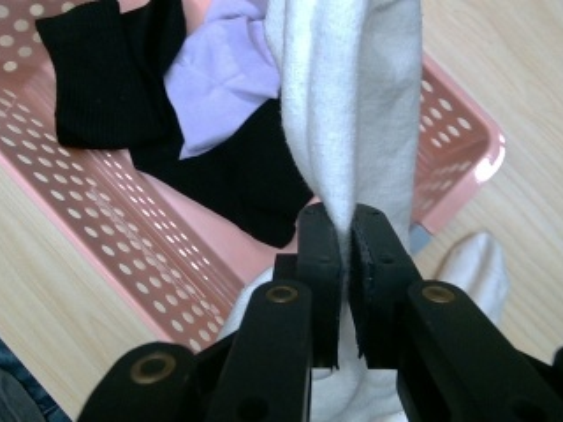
Find a long white knitted sock and give the pixel.
<356, 97>
Can you tell how far the black fabric at pixel <109, 60> is from the camera (cm)? No need to be exact. Say it as you would aloud.
Twenty-seven centimetres.
Say whether the point at <46, 396> is located less than 45 centimetres from the camera that shot this. Return a boolean.
True
Do you think the point at <39, 32> or the point at <282, 280> is closer to the camera?
The point at <282, 280>.
So is the pink basket at pixel <109, 218> further from the camera than 20 centimetres, would you say? Return a boolean.
True
Is a lilac cloth in the frame? Return a boolean.
True
